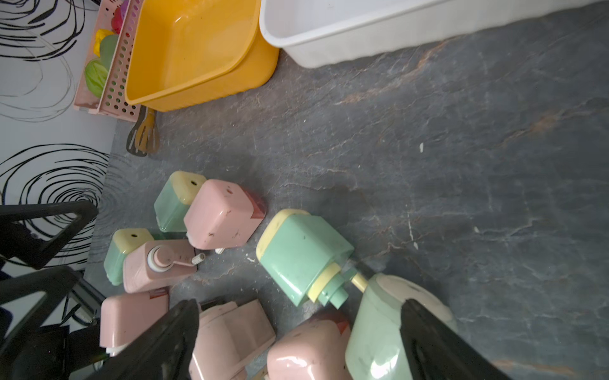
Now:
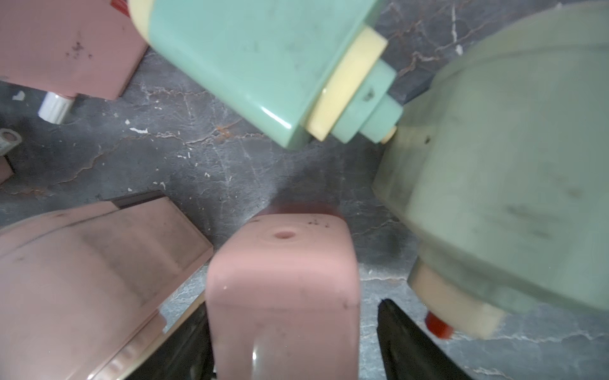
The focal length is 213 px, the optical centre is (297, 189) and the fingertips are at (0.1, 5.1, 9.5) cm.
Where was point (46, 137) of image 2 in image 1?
[213, 256]
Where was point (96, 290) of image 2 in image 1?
[226, 348]
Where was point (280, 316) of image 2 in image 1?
out of view
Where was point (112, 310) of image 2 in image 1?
[229, 359]
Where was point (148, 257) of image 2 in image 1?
[245, 335]
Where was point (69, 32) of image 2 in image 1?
[236, 230]
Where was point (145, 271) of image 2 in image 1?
[242, 343]
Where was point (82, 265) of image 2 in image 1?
[223, 334]
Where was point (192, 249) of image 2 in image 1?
[264, 335]
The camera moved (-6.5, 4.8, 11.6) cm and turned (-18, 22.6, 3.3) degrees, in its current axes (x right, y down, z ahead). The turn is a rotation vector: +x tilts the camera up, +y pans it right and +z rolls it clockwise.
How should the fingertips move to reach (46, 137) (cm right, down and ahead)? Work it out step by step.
Match in image 1: (213, 256)
Lens distortion: small, but non-square pixels can throw off triangulation
Depth by eye ≈ 16.0 cm
Right of the camera ≈ -19.0 cm
Down from the camera ≈ -3.6 cm
Offset = (right, down, depth) − fingertips = (-19.0, -3.6, 16.0) − (0.1, 5.1, 9.5) = (-19.1, -8.7, 6.5) cm
Would closing now pinch that exact spot? no
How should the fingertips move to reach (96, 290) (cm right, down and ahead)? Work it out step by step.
Match in image 1: (226, 348)
Lens distortion: small, but non-square pixels can throw off triangulation
Depth by eye ≈ 8.4 cm
Right of the camera ≈ -8.0 cm
Down from the camera ≈ 3.7 cm
Offset = (right, down, depth) − fingertips = (-8.0, 3.7, 8.4) − (0.1, 5.1, 9.5) = (-8.1, -1.4, -1.1) cm
Would closing now pinch that exact spot? no
